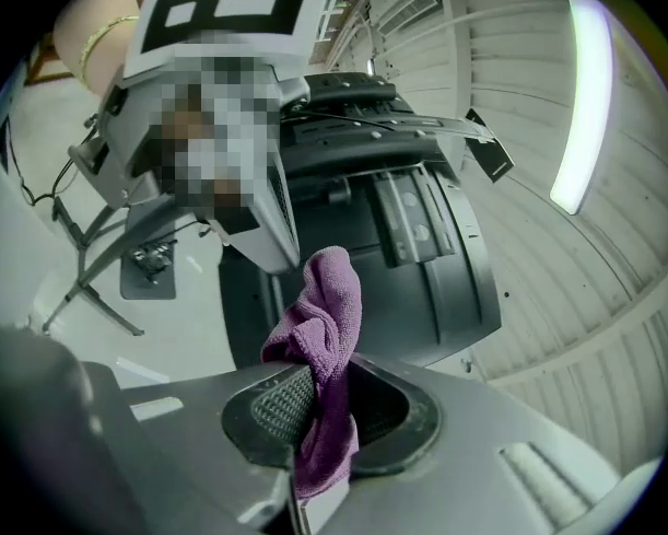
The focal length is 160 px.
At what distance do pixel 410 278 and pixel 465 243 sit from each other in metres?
0.189

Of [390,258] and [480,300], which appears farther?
[480,300]

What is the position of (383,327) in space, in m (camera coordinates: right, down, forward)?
(0.098, 0.120, 0.313)

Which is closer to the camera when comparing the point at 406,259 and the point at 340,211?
the point at 406,259

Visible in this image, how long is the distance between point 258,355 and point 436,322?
14.61 inches

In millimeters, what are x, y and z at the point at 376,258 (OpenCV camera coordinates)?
(88, -18, 336)

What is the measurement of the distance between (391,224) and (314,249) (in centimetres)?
16.0

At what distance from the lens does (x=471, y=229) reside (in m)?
0.366

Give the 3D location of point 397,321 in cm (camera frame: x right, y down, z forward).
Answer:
(12.8, 10.9, 31.6)

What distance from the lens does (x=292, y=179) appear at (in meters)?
0.281

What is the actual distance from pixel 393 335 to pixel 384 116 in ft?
1.591

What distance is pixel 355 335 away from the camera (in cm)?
10.1

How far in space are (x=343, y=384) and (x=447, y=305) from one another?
34.3 centimetres

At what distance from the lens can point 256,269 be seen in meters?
0.306

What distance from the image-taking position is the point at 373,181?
27.4cm

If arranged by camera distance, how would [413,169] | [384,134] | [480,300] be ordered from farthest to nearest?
[480,300] > [413,169] > [384,134]

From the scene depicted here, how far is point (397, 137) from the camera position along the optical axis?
9.34 inches

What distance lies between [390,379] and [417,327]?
30.2 cm

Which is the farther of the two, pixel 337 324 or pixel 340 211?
pixel 340 211

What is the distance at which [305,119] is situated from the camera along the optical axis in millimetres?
308

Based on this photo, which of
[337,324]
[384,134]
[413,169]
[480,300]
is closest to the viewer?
[337,324]

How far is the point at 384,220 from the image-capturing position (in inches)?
10.51

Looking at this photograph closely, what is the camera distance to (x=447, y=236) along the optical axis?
0.257m
